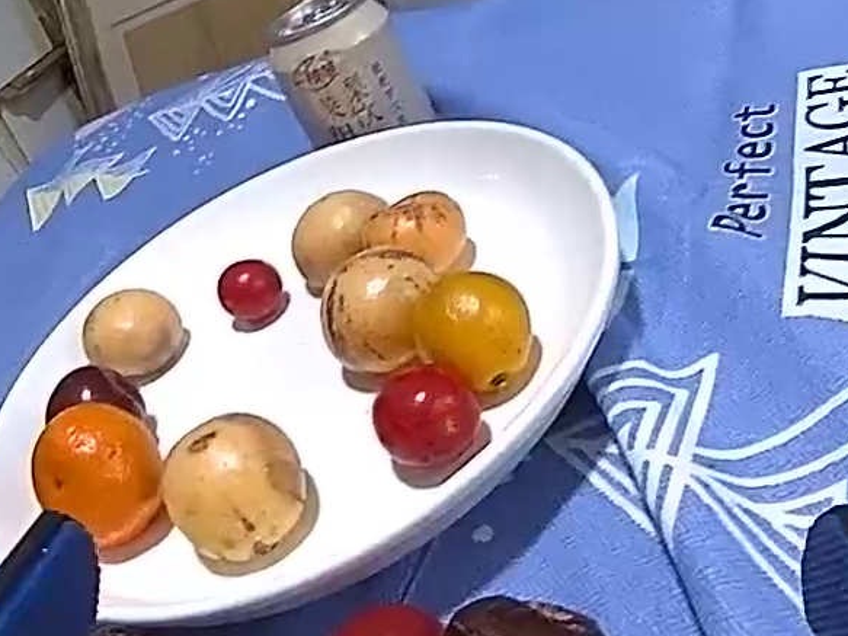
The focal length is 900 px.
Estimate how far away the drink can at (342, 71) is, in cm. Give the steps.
True span ≈ 6.1 cm
Opposite edges: (287, 96), (402, 44)
Span in the image = sqrt((402 - 287)^2 + (96 - 44)^2) = 126 px
Distance = focal length * true span / span in the image = 900 * 6.1 / 126 = 43.6 cm
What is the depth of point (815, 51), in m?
0.39
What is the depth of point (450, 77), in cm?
49.7
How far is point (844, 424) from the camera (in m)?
0.23
